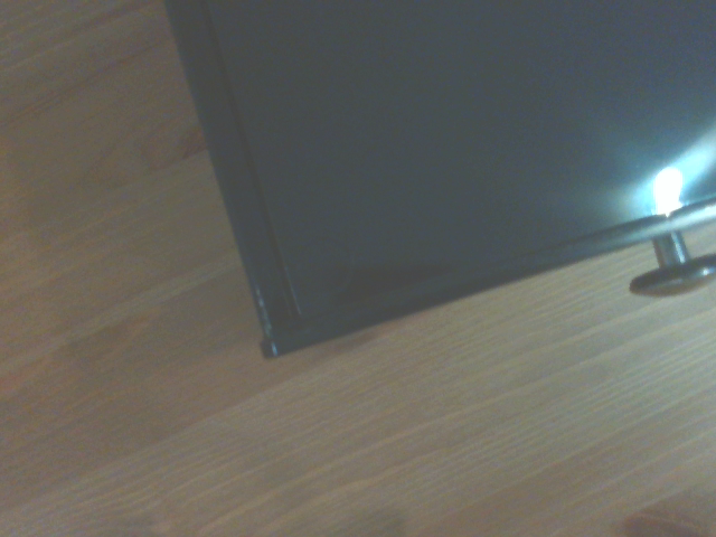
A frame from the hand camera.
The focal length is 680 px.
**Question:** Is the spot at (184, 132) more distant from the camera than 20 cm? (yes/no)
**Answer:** Yes

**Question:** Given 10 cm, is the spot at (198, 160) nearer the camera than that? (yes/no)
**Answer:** No

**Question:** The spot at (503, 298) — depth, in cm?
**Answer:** 25.3 cm

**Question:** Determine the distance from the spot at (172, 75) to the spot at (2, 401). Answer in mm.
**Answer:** 137 mm

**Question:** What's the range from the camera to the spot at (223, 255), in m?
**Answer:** 0.255 m

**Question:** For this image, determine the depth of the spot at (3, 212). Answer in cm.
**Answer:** 25.8 cm

